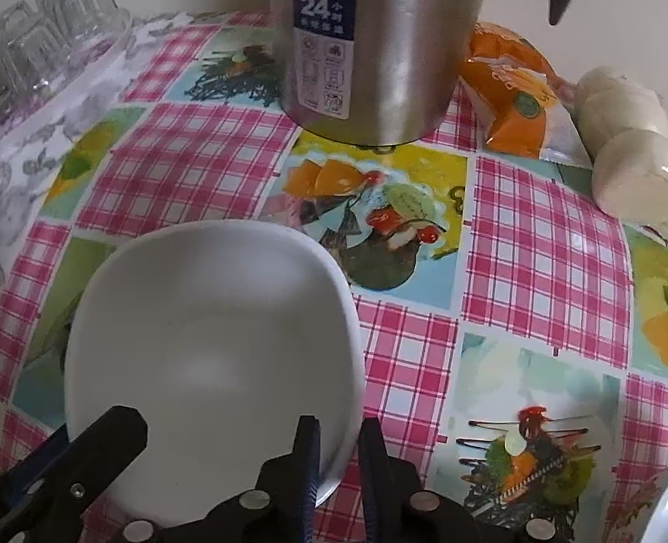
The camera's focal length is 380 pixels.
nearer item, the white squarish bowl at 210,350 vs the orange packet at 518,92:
The white squarish bowl.
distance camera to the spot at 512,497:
0.149 m.
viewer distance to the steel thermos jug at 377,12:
0.153 m.
